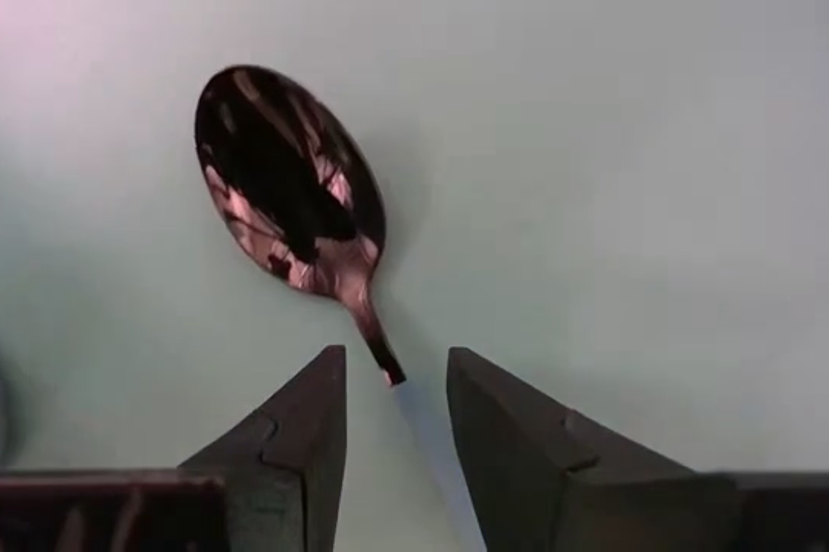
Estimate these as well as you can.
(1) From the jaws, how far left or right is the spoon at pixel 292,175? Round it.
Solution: 0.02 m to the left
